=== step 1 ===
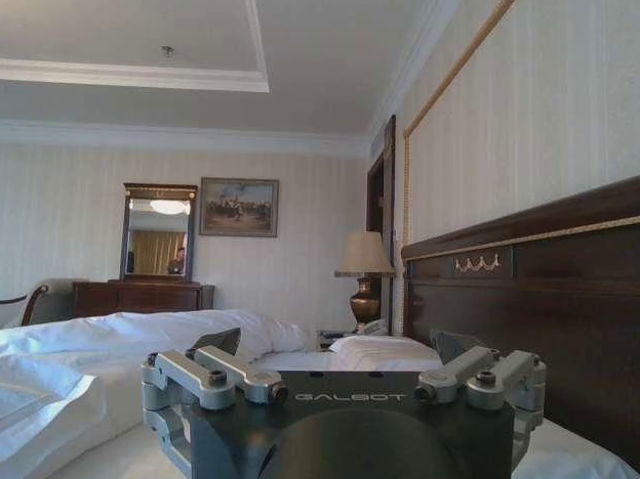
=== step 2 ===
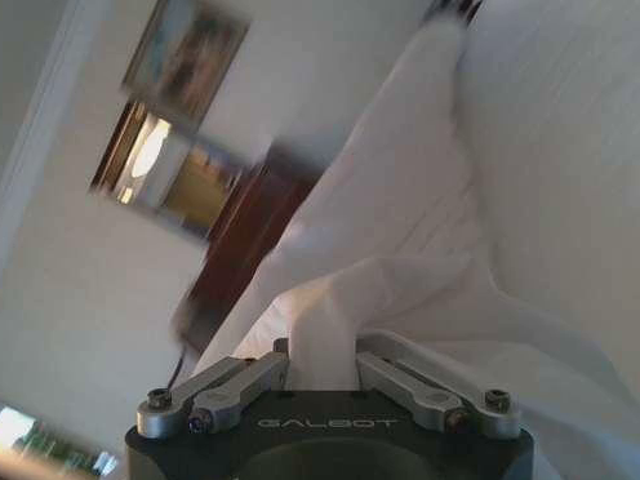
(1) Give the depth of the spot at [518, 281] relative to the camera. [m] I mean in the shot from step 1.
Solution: 1.12 meters
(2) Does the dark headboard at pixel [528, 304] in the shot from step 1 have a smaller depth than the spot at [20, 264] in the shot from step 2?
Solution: yes
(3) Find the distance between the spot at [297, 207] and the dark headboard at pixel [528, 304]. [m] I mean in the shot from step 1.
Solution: 3.03 meters
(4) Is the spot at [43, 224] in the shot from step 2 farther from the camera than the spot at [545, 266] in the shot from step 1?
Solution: yes
